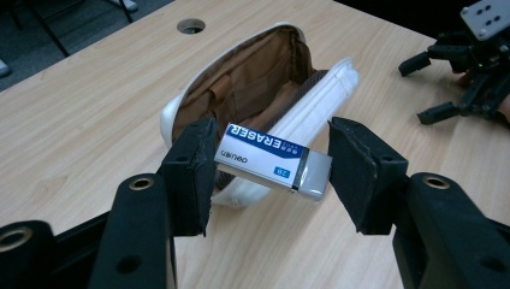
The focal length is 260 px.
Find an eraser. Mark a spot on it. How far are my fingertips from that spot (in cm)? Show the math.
Where the fingertips would meet: pixel (266, 133), depth ≈ 10.8 cm
Eraser: pixel (271, 160), depth ≈ 9.0 cm
Ahead = object depth − fingertip depth = 9.0 − 10.8 = -1.8 cm
Right of the fingertips ≈ 0.1 cm
Down from the fingertips ≈ 1.0 cm
Distance = √(ahead² + right² + down²) = √((-1.8)² + 0.1² + 1.0²) = 2.1 cm
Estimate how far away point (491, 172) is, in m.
0.314
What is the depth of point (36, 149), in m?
0.301
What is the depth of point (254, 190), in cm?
19.9
